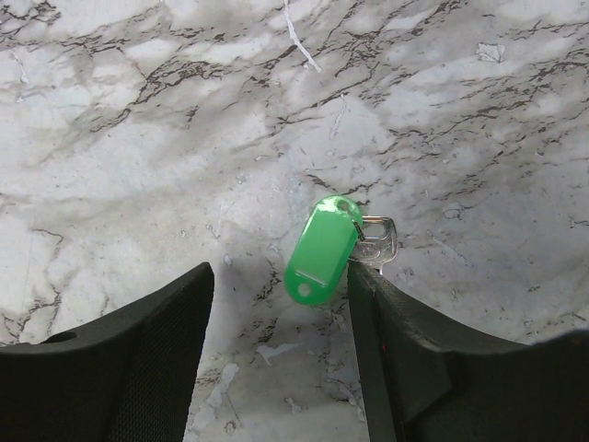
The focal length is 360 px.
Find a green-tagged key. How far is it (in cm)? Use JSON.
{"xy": [332, 232], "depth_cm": 14.8}
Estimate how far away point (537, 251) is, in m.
0.149
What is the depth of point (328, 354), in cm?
15.6
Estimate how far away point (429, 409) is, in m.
0.063
